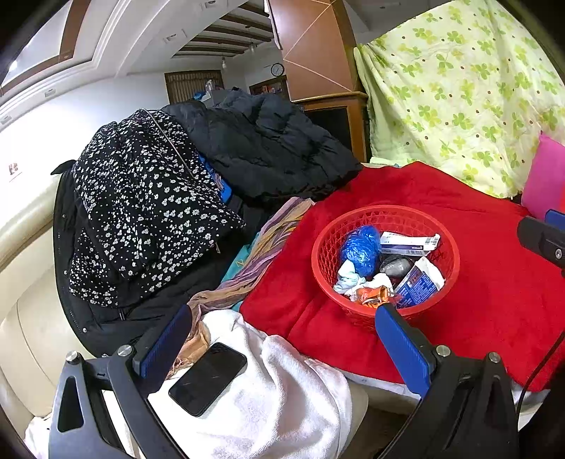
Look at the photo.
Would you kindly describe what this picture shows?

A wide-angle view of a room shows a red basket of small items on a red cloth, with a phone on a white towel, a pile of dark jackets and clothes on a pale sofa, and black-and-blue gripper jaws at the lower edge.

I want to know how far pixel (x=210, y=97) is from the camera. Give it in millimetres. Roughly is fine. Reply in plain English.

Approximately 3537 mm.

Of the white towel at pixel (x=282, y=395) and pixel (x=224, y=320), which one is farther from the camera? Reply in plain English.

I'd go with pixel (x=224, y=320).

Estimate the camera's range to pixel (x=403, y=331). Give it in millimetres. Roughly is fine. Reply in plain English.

I'd say 78 mm.

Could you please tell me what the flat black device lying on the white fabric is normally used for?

Making calls and using apps

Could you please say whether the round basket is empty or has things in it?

It has things in it

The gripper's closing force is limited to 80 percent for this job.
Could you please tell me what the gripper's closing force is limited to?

The gripper's closing force is limited to 80 percent.

